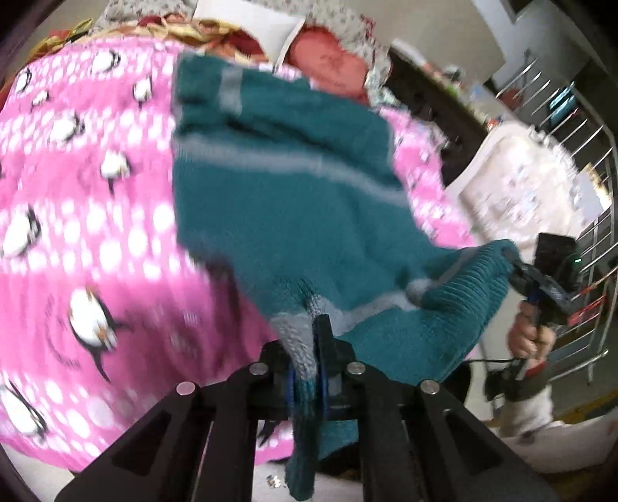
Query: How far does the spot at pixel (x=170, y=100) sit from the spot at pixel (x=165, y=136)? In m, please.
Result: 0.075 m
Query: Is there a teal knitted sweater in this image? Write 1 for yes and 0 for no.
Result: 1
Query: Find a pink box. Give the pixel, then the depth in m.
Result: no pink box in view
